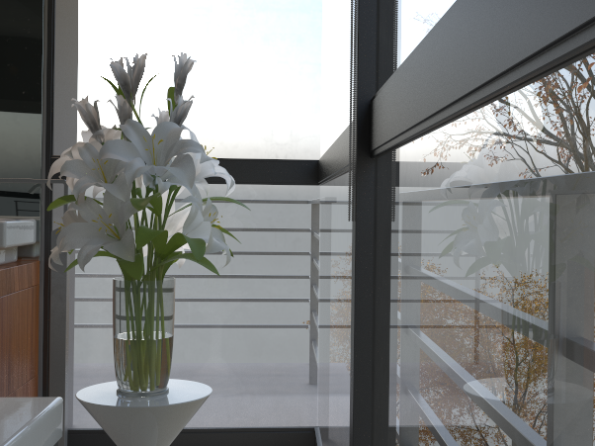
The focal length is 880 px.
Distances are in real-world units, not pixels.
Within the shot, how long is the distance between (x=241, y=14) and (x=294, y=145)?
2.99 feet

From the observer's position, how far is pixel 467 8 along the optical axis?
25.6 inches

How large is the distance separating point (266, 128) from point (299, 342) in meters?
1.41

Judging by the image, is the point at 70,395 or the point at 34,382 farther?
the point at 70,395

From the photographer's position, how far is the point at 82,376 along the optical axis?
8111 mm

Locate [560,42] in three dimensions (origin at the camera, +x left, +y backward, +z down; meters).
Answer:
(-0.13, -0.44, -0.09)

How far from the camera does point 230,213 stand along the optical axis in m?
5.59

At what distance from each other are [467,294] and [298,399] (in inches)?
229

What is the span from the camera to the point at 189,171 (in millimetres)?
1868

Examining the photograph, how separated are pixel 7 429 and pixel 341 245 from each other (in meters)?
1.29

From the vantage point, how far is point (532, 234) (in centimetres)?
154

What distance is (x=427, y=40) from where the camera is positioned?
0.83 metres

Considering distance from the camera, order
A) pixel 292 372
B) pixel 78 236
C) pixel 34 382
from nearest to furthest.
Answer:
pixel 78 236
pixel 34 382
pixel 292 372

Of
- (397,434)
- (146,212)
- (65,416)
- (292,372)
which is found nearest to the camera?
(146,212)

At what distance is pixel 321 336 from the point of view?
443 cm

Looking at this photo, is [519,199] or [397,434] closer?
[519,199]

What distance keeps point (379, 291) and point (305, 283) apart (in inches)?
115

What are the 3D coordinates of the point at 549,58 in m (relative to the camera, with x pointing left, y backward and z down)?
(-0.13, -0.46, -0.09)

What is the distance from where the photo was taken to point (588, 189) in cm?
287

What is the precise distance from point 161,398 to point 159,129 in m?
0.60

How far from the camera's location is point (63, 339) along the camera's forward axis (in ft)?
9.53

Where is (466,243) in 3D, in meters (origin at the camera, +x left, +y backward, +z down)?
(-0.30, -1.53, 0.04)

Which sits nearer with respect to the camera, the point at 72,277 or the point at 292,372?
the point at 72,277
